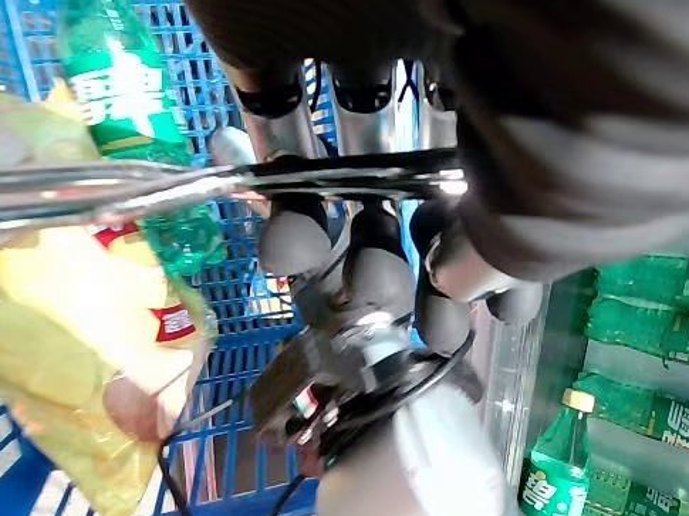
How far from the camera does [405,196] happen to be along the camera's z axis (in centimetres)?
13.7

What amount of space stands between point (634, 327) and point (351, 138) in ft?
1.636

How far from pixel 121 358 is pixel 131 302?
3.1 centimetres

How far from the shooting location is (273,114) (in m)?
0.120

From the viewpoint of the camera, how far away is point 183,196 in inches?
4.91

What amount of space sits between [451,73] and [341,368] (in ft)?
0.344

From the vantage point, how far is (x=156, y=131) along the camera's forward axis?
0.316 meters

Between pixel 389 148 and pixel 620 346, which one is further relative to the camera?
pixel 620 346

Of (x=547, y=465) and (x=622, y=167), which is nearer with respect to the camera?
(x=622, y=167)

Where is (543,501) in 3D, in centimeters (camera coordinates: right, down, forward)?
(22.8, 27.8, 46.9)

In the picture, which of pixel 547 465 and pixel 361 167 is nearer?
pixel 361 167

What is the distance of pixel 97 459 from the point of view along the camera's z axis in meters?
0.240

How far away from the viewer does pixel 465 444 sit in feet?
0.480

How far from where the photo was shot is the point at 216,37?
0.287ft

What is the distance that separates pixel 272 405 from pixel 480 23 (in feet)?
0.414

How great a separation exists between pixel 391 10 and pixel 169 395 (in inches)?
10.04

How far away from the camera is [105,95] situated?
0.995 ft

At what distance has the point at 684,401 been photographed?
480mm

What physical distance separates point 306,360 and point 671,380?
533mm

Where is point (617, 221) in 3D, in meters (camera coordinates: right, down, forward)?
(0.039, -0.005, 0.062)

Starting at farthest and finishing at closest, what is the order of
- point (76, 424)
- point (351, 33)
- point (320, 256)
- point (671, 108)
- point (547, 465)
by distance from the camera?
1. point (547, 465)
2. point (76, 424)
3. point (320, 256)
4. point (351, 33)
5. point (671, 108)

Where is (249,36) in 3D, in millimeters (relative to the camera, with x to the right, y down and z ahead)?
(-16, -38, 83)

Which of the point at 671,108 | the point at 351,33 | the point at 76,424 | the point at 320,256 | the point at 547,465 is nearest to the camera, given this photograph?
the point at 671,108
